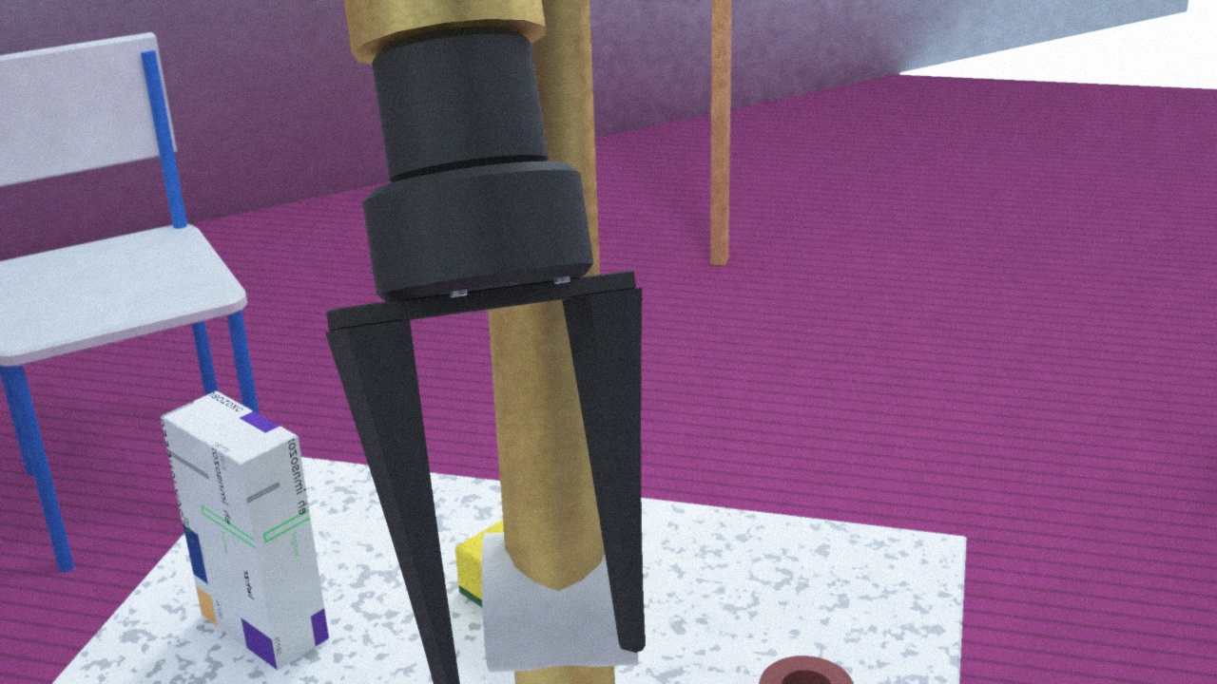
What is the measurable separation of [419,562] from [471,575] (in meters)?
0.589

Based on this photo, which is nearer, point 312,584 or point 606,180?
point 312,584

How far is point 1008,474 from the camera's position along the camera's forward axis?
2.762 metres

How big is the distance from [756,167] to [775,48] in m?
0.687

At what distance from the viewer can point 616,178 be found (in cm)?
425.0

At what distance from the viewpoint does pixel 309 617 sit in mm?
937

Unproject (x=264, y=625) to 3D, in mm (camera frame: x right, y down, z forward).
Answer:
(-226, 186, 917)

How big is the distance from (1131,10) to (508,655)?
17.919 feet

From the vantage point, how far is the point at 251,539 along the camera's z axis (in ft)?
2.893

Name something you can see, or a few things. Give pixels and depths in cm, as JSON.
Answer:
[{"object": "box", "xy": [247, 526], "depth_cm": 87.9}]

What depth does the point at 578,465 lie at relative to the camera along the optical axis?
72.3 cm

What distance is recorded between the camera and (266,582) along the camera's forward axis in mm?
899

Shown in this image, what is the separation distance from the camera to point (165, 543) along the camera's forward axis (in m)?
2.637

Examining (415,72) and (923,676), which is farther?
(923,676)

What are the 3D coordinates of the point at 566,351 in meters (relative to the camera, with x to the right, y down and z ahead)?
(-0.021, 0.005, 0.698)

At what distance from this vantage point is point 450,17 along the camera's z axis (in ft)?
1.278

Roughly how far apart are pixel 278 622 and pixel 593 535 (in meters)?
0.282

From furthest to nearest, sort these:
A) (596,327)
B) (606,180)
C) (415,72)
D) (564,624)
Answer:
(606,180)
(564,624)
(596,327)
(415,72)
